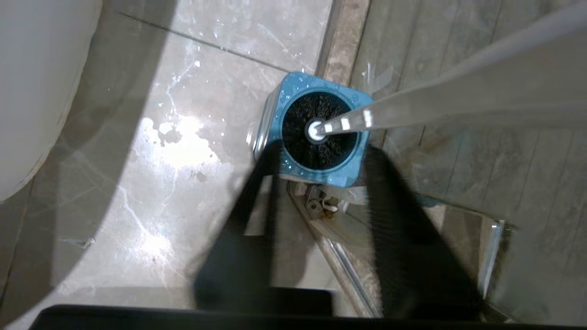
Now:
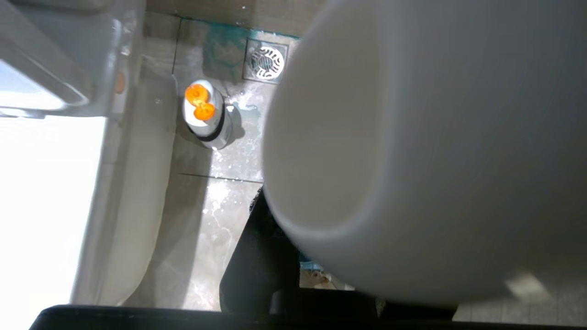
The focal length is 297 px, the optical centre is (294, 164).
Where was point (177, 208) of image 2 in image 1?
[109, 70]
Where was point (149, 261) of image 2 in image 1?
[51, 145]
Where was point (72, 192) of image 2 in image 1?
out of view
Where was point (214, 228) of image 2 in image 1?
[167, 115]
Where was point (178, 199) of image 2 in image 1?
[113, 55]
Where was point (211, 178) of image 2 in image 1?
[173, 33]
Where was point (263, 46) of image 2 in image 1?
out of view
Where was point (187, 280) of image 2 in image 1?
[114, 186]
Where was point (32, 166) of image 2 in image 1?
out of view
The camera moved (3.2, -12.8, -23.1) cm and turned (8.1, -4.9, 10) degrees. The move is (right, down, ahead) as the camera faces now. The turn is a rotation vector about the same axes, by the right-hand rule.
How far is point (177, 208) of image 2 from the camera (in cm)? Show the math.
Match in image 1: (109, 70)
Lens distortion: small
Corrected for the turn = (109, 70) rotated by (-8.1, 4.9, -10) degrees = (138, 146)
Shift in y = 146 - 208 = -62 px
Pixels from centre = 146 - 164 = -18 px
Depth = (focal length * move down - pixels from centre * move ahead) / shift = (297 * (-12.8) - (-18) * (-23.1)) / (-62) = (-3801.6 - 415.8) / (-62) = -4217.4 / (-62) = 68.0 cm
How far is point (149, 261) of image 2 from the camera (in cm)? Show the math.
Match in image 1: (51, 145)
Lens distortion: small
Corrected for the turn = (51, 145) rotated by (-8.1, 4.9, -10) degrees = (92, 225)
Shift in x = 92 - 149 = -57 px
Pixels from centre = 92 - 294 = -202 px
Depth = (focal length * move right - pixels from centre * move ahead) / shift = (297 * 3.2 - (-202) * (-23.1)) / (-57) = (950.4 - 4666.2) / (-57) = -3715.8 / (-57) = 65.2 cm
